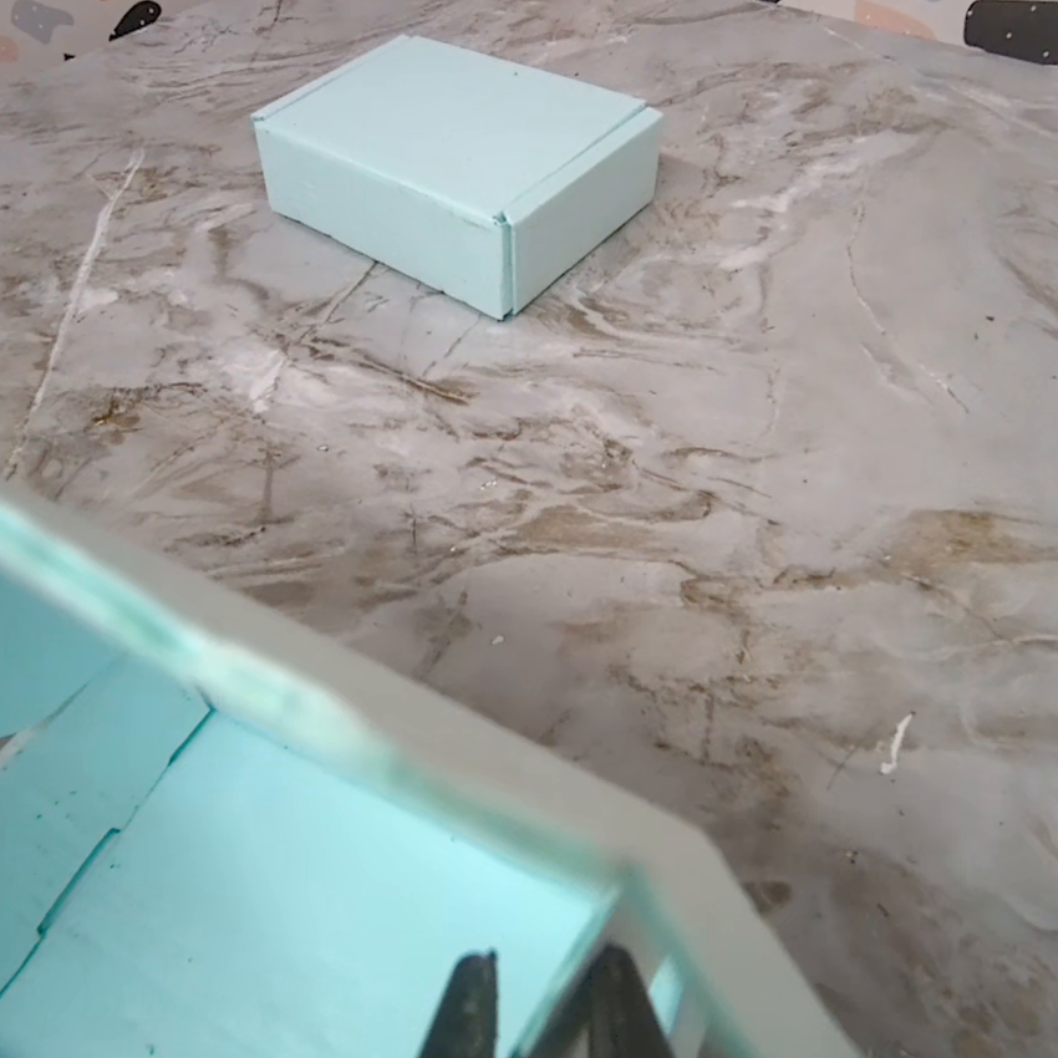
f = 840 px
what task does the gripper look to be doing probably gripping or moving an open box
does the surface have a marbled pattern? yes, grey and brown marbling
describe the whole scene A closed pale turquoise box sits on a grey and brown marbled surface. In the foreground, a blurry open turquoise container is partly in view, with dark gripper tips at its edge. Bits of a patterned background with pink, grey and black shapes show along the top.
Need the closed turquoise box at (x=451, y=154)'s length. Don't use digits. seventeen centimetres
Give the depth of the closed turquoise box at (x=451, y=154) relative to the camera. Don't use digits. thirty-four centimetres
